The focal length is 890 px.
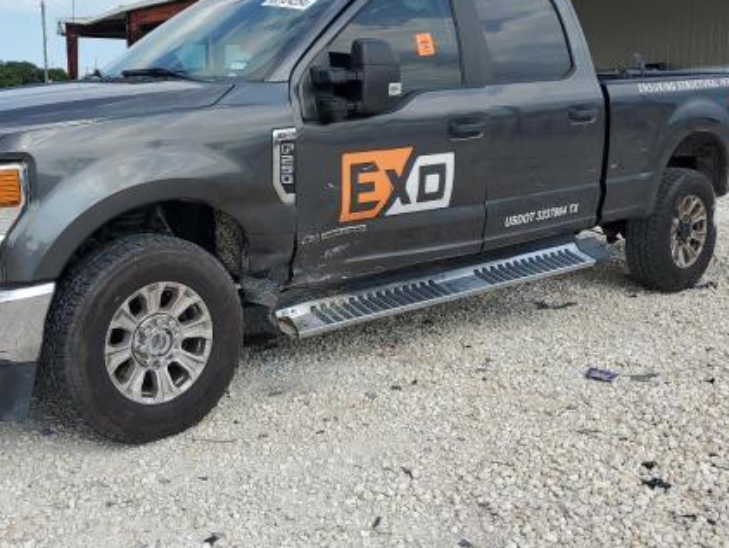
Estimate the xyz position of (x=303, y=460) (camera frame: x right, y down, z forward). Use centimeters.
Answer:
(-24, 73, 351)

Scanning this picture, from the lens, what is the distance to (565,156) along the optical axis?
16.6 feet

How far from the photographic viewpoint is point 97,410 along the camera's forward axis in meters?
3.36

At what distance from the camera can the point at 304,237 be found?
12.9ft

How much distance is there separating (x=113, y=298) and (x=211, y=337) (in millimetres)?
483

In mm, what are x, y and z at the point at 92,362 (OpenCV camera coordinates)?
(-1028, 334, 3304)

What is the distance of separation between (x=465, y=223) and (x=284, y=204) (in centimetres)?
116

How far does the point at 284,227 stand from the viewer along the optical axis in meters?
3.85

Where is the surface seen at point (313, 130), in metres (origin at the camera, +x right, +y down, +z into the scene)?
(-0.22, -0.63, 3.85)

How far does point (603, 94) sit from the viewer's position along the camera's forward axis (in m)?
5.25

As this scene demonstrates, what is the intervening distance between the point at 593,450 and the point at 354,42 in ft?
6.35

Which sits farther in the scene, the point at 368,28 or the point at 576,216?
the point at 576,216

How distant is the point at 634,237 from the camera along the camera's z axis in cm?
584

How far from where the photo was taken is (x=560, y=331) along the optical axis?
5.18 m

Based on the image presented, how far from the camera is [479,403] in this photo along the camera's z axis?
4.07m

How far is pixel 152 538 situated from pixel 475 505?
1.11 m

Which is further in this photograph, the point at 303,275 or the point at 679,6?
the point at 679,6

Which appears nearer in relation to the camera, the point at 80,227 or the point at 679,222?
the point at 80,227

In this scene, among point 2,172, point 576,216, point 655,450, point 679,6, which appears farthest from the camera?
point 679,6

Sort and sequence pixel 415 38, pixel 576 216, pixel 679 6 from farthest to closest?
1. pixel 679 6
2. pixel 576 216
3. pixel 415 38

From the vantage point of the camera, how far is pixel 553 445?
3.65 meters

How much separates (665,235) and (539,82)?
1490 mm

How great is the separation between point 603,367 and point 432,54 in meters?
1.78
